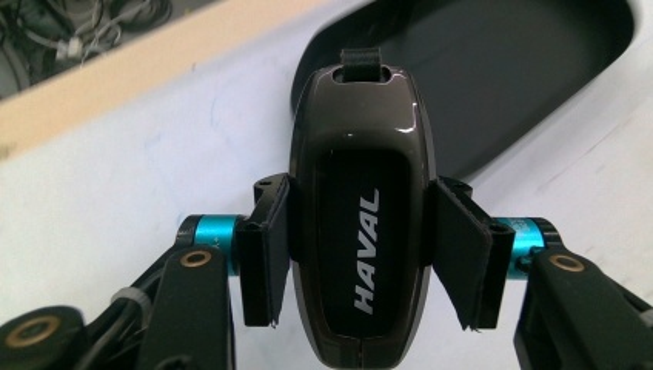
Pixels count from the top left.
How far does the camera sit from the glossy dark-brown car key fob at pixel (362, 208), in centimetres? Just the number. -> 8.3
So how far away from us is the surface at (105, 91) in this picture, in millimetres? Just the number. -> 291
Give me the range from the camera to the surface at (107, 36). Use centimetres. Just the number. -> 117.7
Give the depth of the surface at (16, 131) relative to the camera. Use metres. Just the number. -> 0.275
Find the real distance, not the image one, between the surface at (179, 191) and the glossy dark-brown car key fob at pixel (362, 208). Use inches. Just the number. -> 7.4
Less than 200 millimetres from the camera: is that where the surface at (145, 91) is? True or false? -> False
